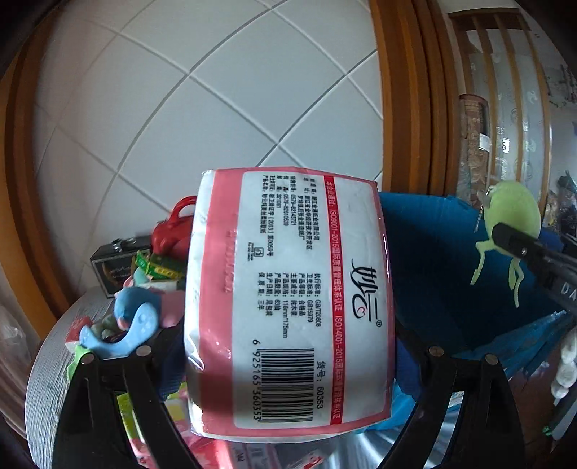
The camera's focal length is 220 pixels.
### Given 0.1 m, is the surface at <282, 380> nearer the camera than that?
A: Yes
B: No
A

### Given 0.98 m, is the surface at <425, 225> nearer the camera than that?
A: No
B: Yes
B

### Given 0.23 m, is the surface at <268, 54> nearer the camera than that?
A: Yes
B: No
B

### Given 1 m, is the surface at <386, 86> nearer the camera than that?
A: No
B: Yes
B

